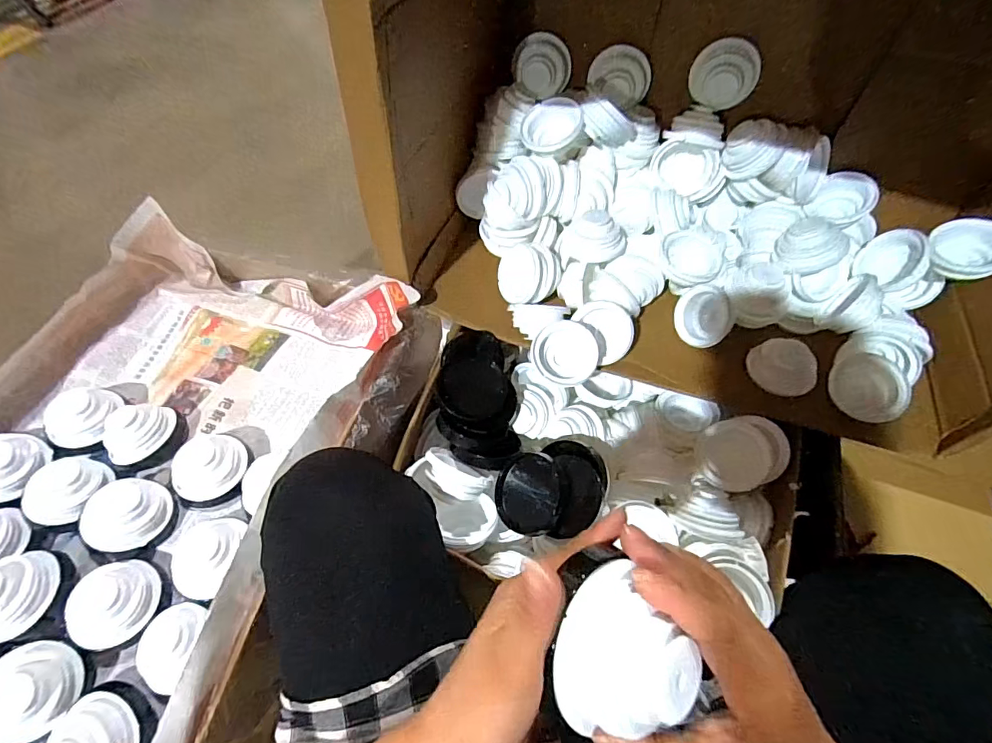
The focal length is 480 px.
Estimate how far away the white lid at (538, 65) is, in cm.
65.9
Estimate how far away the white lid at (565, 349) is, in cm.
59.6
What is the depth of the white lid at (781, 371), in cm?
62.1
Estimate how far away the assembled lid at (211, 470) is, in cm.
56.6
